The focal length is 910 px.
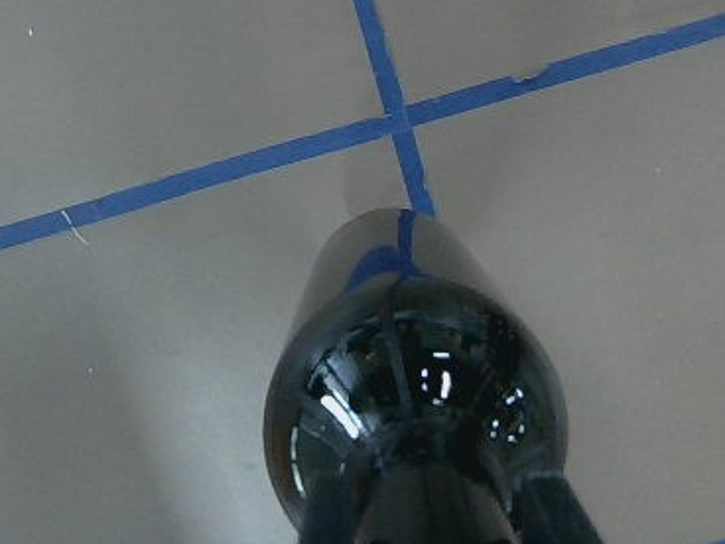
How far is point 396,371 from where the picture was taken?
8.25 inches

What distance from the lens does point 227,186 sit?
0.411 m

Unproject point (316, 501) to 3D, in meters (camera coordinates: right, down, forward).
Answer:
(-0.007, 0.037, 0.152)

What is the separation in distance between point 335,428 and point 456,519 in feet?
0.196

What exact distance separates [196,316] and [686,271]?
0.226m

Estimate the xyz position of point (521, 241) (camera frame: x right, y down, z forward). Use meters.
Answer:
(0.072, -0.014, 0.415)

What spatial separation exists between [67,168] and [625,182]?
0.827 ft

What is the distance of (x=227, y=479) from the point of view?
0.438 metres

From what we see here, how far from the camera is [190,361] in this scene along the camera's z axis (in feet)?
1.400

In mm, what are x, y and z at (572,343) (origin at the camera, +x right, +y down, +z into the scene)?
(97, 33, 424)

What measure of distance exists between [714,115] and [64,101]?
11.50 inches

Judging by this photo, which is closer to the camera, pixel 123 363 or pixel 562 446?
pixel 562 446

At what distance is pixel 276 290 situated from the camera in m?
0.420

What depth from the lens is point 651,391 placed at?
42.8cm

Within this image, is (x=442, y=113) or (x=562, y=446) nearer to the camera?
(x=562, y=446)

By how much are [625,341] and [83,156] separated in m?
0.261

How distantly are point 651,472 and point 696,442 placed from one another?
2.5 centimetres

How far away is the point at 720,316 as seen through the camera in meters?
0.421

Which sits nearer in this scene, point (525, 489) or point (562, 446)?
point (525, 489)

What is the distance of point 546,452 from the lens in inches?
8.79

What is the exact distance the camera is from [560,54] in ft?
1.308

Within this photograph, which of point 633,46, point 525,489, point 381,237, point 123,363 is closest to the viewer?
point 525,489

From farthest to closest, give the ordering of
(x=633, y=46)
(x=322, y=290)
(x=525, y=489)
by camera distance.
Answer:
(x=633, y=46) > (x=322, y=290) > (x=525, y=489)
